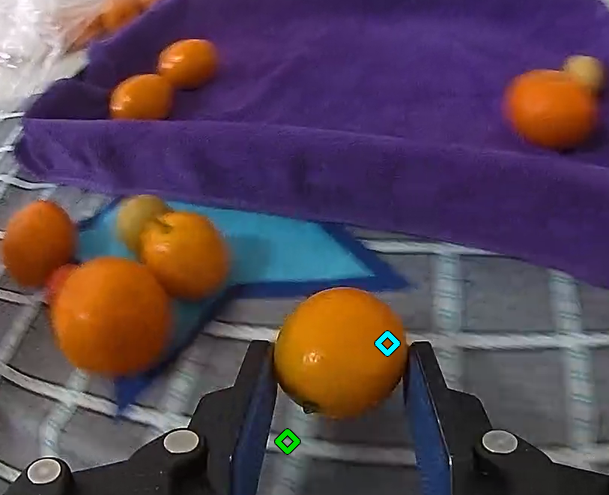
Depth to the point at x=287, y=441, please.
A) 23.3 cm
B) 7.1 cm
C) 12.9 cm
C
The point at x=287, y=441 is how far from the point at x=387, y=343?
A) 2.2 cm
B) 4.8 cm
B
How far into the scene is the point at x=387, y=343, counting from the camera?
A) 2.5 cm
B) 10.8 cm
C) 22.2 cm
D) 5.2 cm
B
